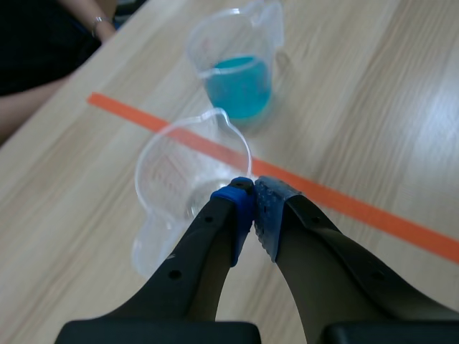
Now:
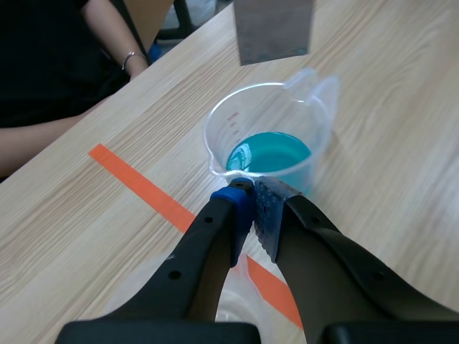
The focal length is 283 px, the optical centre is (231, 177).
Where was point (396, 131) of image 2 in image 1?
[333, 47]
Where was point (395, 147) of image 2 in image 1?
[332, 59]
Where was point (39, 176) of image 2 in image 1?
[47, 124]
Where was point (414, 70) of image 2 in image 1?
[345, 0]
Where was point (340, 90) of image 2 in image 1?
[288, 23]
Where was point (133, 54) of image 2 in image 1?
[100, 19]
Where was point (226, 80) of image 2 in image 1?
[194, 27]
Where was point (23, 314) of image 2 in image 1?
[66, 217]
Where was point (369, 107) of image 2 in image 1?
[312, 33]
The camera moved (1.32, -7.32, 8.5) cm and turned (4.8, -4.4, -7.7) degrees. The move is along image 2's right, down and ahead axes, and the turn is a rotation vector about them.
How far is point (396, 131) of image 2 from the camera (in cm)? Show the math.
In image 1: (333, 47)
Lens distortion: small
Without the rotation = (333, 47) rotated by (-4.8, 4.4, 7.7) degrees = (370, 87)
Disparity in y = 87 − 131 = -44 px
Pixels from centre = 87 − 177 = -90 px
Depth = (focal length × move down − pixels from centre × move ahead) ÷ disparity = (283 × (-7.32) − (-90) × 8.5) ÷ (-44) = (-2071.56 − (-765)) ÷ (-44) = -1306.56 ÷ (-44) = 29.7 cm
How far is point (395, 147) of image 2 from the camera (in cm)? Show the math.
In image 1: (332, 59)
Lens distortion: small
Without the rotation = (332, 59) rotated by (-4.8, 4.4, 7.7) degrees = (367, 98)
Disparity in y = 98 − 147 = -49 px
Pixels from centre = 98 − 177 = -79 px
Depth = (focal length × move down − pixels from centre × move ahead) ÷ disparity = (283 × (-7.32) − (-79) × 8.5) ÷ (-49) = (-2071.56 − (-671.5)) ÷ (-49) = -1400.06 ÷ (-49) = 28.6 cm
